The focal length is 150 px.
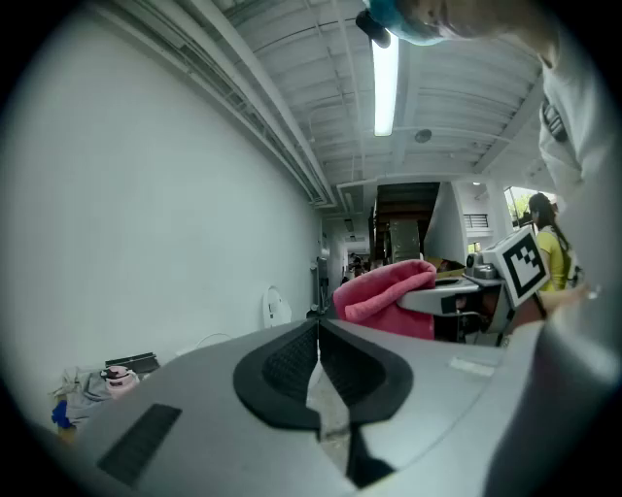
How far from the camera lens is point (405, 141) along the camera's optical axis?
1458 mm

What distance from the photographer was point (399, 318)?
157mm

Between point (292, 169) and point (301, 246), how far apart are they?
4.006 ft

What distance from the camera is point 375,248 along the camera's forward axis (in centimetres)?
377.2

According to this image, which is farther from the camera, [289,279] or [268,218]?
[289,279]

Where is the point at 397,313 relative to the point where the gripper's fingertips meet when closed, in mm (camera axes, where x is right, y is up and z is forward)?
(97, -29, 51)

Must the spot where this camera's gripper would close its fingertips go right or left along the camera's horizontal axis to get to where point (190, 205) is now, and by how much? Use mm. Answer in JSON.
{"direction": "left", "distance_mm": 838}

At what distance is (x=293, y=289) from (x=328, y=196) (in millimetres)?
1829

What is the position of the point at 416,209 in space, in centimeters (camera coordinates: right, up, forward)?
(212.4, 79.2, 262.4)

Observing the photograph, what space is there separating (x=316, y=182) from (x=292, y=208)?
1.865 ft

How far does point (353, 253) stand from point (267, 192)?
352.7 cm

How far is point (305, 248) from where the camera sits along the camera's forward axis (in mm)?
2646

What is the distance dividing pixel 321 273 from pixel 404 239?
163.2cm

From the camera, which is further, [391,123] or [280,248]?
[280,248]

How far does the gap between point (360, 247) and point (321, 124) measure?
11.820 feet

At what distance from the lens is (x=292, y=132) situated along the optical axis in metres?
1.252

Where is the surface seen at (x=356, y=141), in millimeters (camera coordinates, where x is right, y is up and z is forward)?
(588, 1471, 1726)

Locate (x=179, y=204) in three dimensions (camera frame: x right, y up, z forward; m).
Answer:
(-0.856, 0.276, 0.723)

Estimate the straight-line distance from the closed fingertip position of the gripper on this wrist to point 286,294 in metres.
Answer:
1.936

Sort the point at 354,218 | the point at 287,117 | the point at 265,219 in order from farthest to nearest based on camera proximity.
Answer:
the point at 354,218
the point at 265,219
the point at 287,117

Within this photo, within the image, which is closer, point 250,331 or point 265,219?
point 250,331

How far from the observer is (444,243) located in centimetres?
229.9

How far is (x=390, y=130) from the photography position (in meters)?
1.180

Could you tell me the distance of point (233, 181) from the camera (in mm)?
1158

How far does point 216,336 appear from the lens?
0.684 meters

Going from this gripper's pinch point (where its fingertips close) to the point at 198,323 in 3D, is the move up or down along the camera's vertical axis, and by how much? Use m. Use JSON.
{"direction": "down", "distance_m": 0.470}

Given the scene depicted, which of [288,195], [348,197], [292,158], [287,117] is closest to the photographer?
[287,117]
